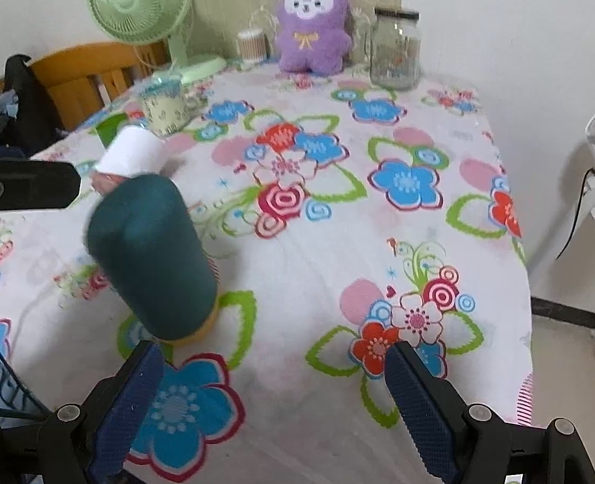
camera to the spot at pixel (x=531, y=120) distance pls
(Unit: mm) 542 mm from the camera.
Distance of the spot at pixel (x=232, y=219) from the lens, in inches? 11.7 in from the camera.
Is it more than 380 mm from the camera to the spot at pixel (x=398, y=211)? No.
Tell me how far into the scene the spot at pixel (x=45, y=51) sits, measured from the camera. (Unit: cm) Looks like 72.0 cm.
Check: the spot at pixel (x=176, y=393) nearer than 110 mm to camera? No.
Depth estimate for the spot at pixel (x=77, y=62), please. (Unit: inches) 27.9 in or so.
